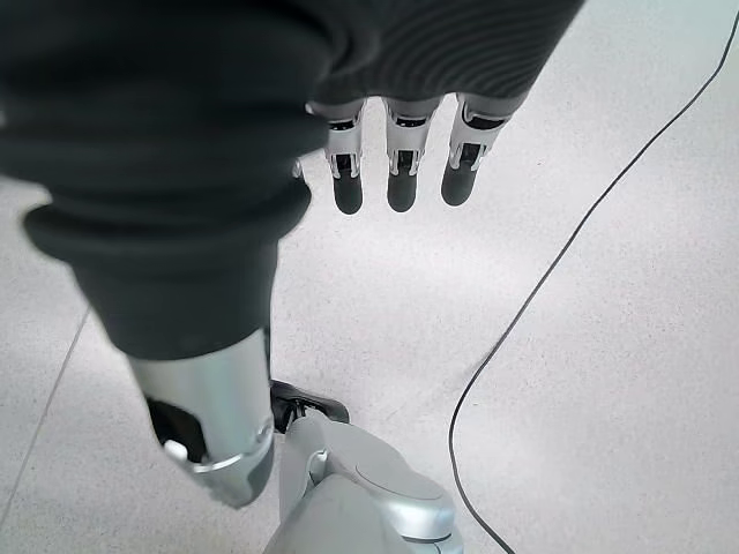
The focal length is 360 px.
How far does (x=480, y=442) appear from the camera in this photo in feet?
1.949

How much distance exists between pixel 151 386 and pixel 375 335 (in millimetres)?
530

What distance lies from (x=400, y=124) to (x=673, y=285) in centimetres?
79.2

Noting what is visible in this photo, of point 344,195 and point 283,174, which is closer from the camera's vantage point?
point 283,174

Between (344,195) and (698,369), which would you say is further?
(698,369)

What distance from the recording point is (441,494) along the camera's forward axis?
0.858ft

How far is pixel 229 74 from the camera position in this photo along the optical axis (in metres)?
0.048

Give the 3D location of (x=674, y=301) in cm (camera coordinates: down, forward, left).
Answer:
(1.3, 67.8, -59.9)

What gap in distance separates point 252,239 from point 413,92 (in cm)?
5.5

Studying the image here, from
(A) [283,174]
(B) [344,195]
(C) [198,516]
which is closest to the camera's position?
(A) [283,174]

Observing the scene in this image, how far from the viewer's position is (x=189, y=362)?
78 millimetres

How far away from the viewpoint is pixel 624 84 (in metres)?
0.756

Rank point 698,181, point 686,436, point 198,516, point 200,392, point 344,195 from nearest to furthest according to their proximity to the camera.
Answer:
point 200,392, point 344,195, point 198,516, point 686,436, point 698,181

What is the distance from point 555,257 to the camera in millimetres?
667

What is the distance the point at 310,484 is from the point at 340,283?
1.280 feet

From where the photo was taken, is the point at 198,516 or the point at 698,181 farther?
the point at 698,181

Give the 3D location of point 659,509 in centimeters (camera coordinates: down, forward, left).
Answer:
(36.0, 60.6, -51.5)

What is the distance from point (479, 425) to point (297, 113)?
24.85 inches

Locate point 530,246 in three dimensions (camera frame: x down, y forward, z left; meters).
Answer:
(-0.088, 0.665, -0.324)

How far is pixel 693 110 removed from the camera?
0.765m

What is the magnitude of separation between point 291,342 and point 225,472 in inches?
19.11

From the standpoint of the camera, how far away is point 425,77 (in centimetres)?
8.2

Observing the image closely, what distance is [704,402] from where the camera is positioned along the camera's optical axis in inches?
25.56
